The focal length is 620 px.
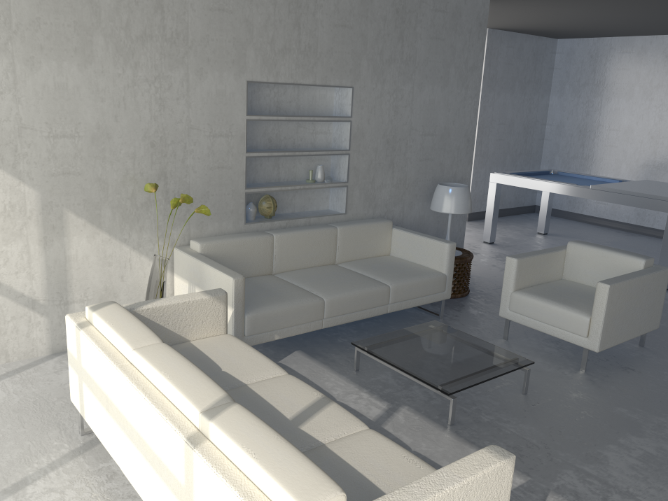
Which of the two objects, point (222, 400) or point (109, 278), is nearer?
point (222, 400)

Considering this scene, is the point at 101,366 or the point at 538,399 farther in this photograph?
the point at 538,399

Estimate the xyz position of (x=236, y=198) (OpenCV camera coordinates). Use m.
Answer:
(-0.68, -0.36, 4.32)

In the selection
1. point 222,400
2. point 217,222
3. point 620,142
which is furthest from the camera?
point 620,142

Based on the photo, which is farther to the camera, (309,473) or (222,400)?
(222,400)

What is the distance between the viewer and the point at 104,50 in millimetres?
3567

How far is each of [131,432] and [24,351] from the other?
5.87ft

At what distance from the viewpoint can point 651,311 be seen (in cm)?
416

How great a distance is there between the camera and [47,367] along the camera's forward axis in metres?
3.60

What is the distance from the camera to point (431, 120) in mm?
5338

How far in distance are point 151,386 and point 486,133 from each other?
7.03 meters

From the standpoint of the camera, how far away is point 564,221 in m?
8.88

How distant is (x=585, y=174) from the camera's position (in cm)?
734

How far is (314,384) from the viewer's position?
11.7ft

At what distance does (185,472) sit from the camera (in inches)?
74.6

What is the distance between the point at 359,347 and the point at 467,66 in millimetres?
3015

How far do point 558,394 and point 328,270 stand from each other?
1.75 meters

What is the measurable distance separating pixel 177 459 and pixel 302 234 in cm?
264

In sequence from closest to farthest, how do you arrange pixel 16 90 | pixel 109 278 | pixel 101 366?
pixel 101 366 < pixel 16 90 < pixel 109 278

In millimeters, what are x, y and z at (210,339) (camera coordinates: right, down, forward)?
(-631, 456, 3159)

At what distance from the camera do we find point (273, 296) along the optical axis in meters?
3.86

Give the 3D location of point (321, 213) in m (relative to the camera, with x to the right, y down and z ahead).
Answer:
(-0.10, -0.30, 4.96)

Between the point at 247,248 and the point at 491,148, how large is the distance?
5279 millimetres
